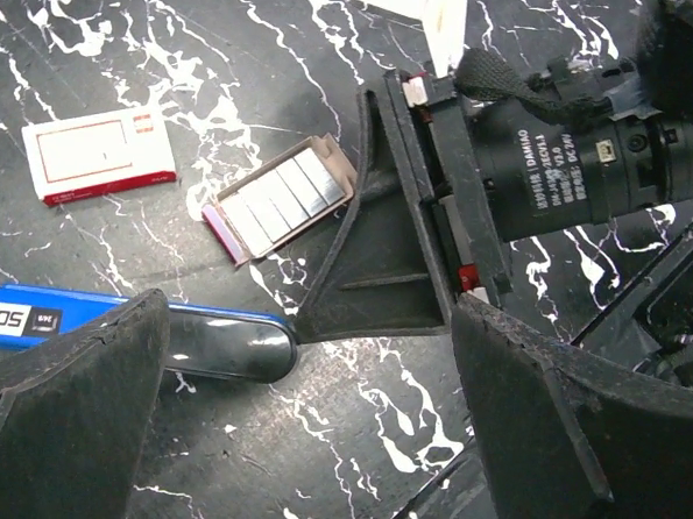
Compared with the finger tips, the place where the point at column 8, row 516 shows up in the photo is lower.
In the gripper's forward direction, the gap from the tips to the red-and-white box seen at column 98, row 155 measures 118 millimeters.
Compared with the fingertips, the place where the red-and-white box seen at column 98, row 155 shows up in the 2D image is higher.
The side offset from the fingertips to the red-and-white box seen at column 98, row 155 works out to 110 millimeters to the left.
